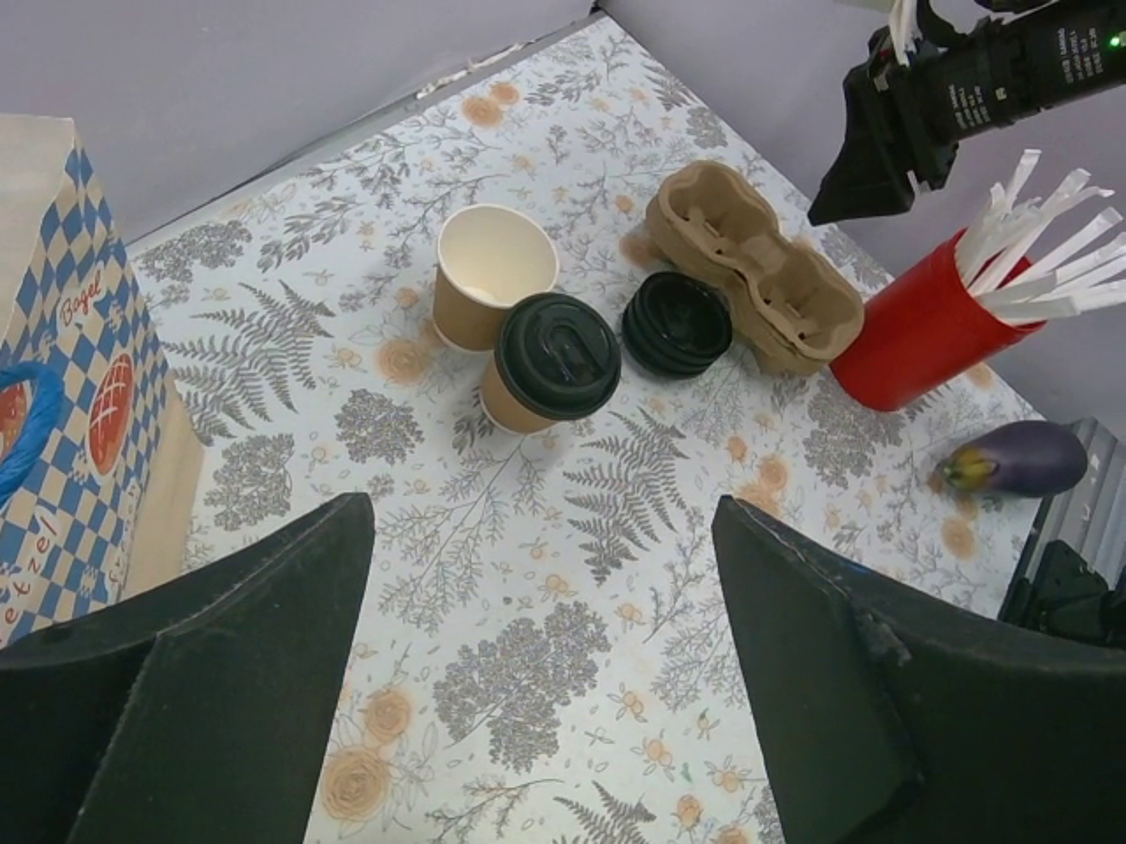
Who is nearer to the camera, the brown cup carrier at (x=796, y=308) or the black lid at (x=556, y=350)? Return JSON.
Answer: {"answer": "black lid"}
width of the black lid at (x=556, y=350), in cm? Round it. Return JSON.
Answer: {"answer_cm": 9}
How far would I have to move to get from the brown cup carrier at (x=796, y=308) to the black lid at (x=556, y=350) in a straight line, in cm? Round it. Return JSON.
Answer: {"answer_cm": 30}
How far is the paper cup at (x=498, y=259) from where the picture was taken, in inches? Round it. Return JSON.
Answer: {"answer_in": 20}
